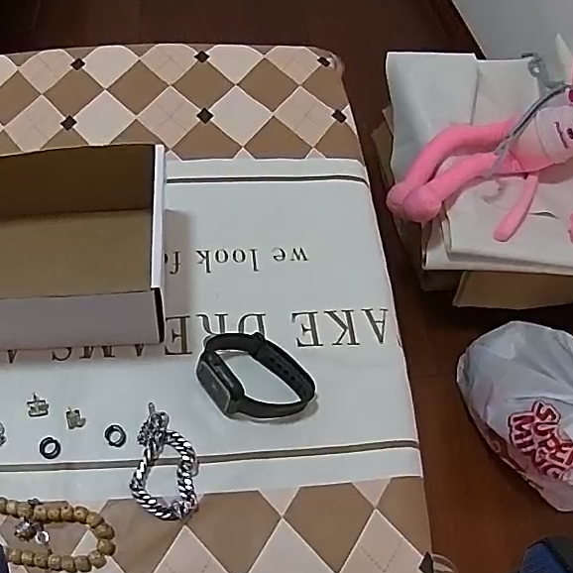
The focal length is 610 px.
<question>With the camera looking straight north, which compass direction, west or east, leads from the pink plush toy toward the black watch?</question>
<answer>west</answer>
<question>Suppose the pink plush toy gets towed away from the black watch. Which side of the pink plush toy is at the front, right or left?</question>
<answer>right</answer>
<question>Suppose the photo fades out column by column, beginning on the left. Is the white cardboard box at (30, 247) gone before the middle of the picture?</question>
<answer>yes</answer>
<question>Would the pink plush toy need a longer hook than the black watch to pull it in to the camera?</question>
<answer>yes</answer>
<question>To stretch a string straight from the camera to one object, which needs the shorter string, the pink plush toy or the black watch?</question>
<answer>the black watch</answer>
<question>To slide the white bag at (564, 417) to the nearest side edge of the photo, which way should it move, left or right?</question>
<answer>right</answer>
